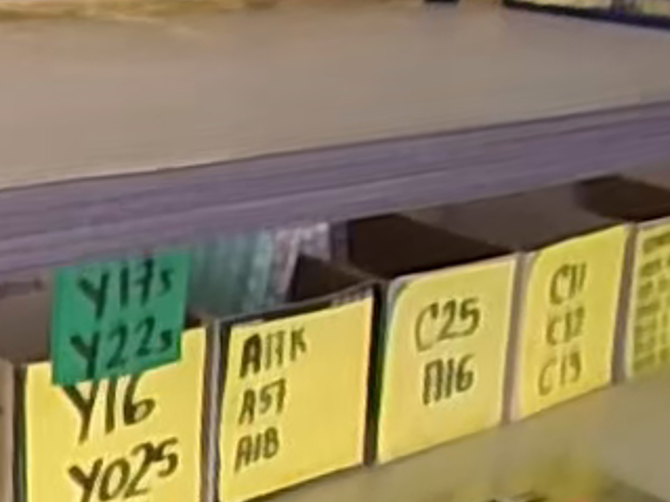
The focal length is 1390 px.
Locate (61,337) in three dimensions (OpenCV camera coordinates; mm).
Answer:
(-103, 32, 521)

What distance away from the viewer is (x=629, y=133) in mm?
374

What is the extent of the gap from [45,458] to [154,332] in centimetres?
6.4

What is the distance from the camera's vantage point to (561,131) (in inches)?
14.04

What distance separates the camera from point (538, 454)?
73.9 cm

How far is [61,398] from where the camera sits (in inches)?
20.79

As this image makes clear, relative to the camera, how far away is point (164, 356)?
21.93 inches

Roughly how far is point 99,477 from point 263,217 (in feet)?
0.945

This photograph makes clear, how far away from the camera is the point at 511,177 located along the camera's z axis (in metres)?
0.347

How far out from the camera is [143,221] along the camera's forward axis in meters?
0.271

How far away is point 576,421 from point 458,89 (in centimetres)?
20.7

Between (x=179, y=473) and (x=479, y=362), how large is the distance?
186 mm

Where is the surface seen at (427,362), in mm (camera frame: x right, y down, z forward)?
(44, 54, 677)

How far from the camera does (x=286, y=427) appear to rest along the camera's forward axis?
619 mm

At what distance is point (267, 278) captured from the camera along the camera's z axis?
653mm

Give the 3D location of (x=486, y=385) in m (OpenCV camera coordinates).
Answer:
(0.077, 0.068, 0.713)
